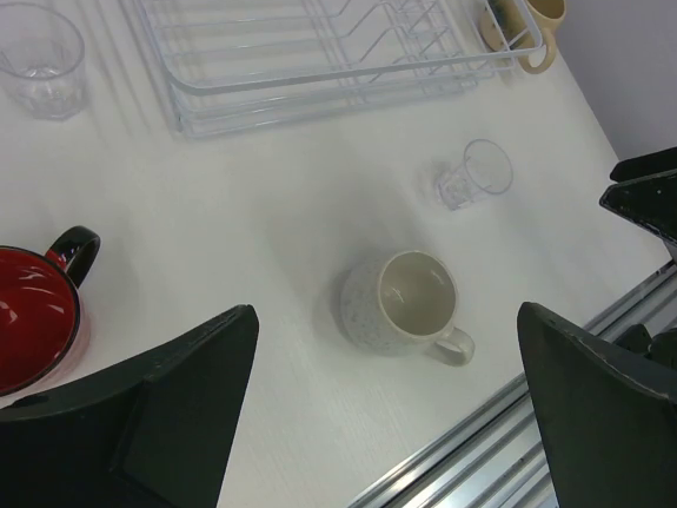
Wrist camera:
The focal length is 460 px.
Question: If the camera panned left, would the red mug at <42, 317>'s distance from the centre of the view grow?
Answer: No.

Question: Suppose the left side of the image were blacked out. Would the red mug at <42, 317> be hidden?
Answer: Yes.

